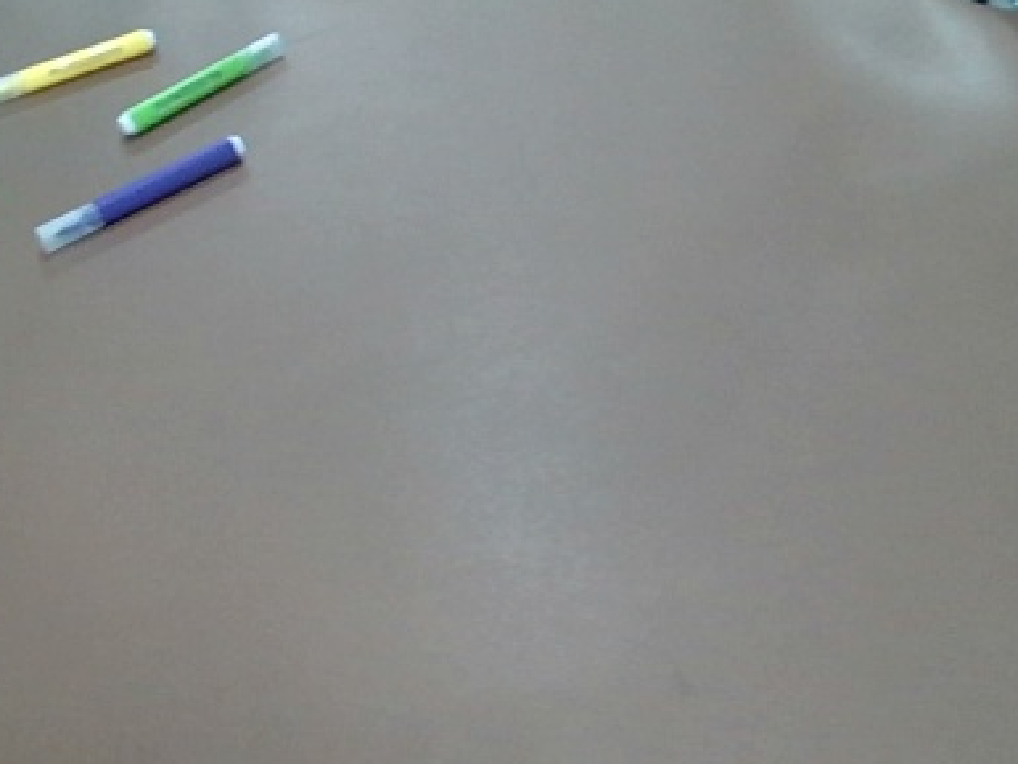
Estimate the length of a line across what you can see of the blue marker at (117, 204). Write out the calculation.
Actual size: about 13.0 cm
Endpoints: (41, 241), (241, 145)
Apparent size = sqrt((241 - 41)^2 + (241 - 145)^2) = 222 px
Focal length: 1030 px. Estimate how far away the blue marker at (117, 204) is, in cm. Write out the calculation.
Distance = focal length * actual size / apparent size = 1030 * 13.0 / 222 = 60.3 cm
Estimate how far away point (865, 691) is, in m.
0.334
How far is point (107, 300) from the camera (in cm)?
53.8
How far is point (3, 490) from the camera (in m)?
0.452
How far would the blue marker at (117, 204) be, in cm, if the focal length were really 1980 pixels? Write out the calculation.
Distance = focal length * actual size / apparent size = 1980 * 13.0 / 222 = 115.9 cm
